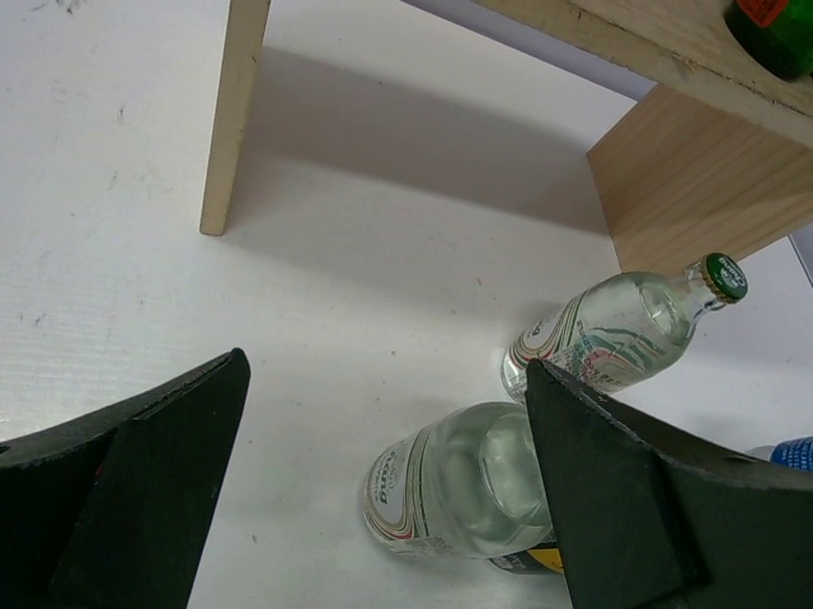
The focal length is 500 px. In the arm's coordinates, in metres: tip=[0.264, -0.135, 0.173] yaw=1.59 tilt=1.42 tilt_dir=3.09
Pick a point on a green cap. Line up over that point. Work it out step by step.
Green cap: at (724, 275)
Where the gripper would land: (270, 470)
Offset right in the image ≈ 0.178 m
Offset up in the image ≈ 0.079 m
Image right, in the arm's axes = (cos(yaw), sin(yaw)) = (cos(1.59), sin(1.59)) = (-0.019, 1.000)
Image up, in the arm's axes = (-sin(yaw), cos(yaw)) = (-1.000, -0.019)
Move = offset right * image right + offset up * image up = 0.178 * (-0.019, 1.000) + 0.079 * (-1.000, -0.019) = (-0.082, 0.176) m
Goal = tip + move = (0.264, -0.135) + (-0.082, 0.176) = (0.182, 0.041) m
Length of the move = sqrt((-0.082)^2 + 0.176^2) = 0.194 m
Lined up before moving (within 0.02 m)? 0.194 >= 0.02, so no
